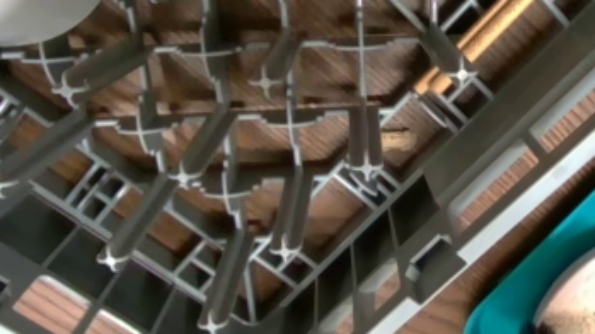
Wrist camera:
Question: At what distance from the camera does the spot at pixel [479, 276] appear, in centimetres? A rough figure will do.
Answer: 35

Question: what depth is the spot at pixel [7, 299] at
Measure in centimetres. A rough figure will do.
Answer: 28

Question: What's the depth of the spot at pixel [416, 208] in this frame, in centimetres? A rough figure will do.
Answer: 28

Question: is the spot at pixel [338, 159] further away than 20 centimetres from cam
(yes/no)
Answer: Yes.

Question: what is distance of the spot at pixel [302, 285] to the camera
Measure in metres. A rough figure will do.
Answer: 0.34

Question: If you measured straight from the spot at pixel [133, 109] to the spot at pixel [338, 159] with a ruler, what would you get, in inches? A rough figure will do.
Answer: 4

